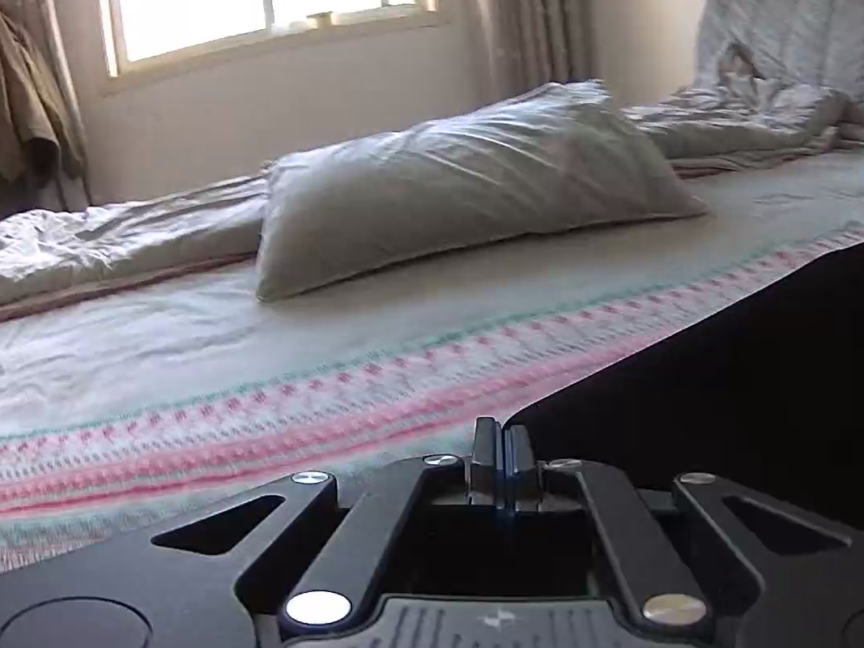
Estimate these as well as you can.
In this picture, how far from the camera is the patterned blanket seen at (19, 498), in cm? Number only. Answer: 36.7
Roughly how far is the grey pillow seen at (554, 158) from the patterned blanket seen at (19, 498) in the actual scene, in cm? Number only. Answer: 74.0
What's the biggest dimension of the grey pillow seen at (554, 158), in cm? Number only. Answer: 54.3
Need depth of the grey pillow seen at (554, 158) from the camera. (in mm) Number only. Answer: 801
